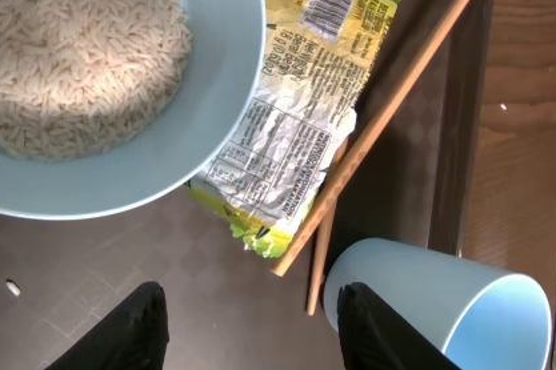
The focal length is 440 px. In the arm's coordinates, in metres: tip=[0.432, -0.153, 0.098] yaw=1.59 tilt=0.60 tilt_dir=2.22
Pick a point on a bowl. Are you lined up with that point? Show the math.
Bowl: pixel (96, 185)
Where the gripper would land if it went straight down: (137, 205)
Gap right in the picture ≈ -0.021 m
Gap up in the picture ≈ 0.016 m
Picture right, in the arm's axes = (cos(yaw), sin(yaw)) = (cos(1.59), sin(1.59)) = (-0.019, 1.000)
Picture up, in the arm's axes = (-sin(yaw), cos(yaw)) = (-1.000, -0.019)
Move = gap right × picture right + gap up × picture up = -0.021 × (-0.019, 1.000) + 0.016 × (-1.000, -0.019) = (-0.016, -0.021) m
New position = tip + move = (0.432, -0.153) + (-0.016, -0.021) = (0.416, -0.174) m
Distance to move = √((-0.016)² + (-0.021)²) = 0.026 m
Lined up (within 0.02 m)? 0.026 ≥ 0.02, so no
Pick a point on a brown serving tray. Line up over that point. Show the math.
Brown serving tray: pixel (402, 204)
Where the gripper would land if it went straight down: (137, 205)
Gap right in the picture ≈ 0.156 m
Gap up in the picture ≈ -0.015 m
Picture right, in the arm's axes = (cos(yaw), sin(yaw)) = (cos(1.59), sin(1.59)) = (-0.019, 1.000)
Picture up, in the arm's axes = (-sin(yaw), cos(yaw)) = (-1.000, -0.019)
Move = gap right × picture right + gap up × picture up = 0.156 × (-0.019, 1.000) + (-0.015) × (-1.000, -0.019) = (0.012, 0.156) m
New position = tip + move = (0.432, -0.153) + (0.012, 0.156) = (0.444, 0.003) m
Distance to move = √(0.012² + 0.156²) = 0.156 m
Lined up already (within 0.02 m)? 0.156 ≥ 0.02, so no
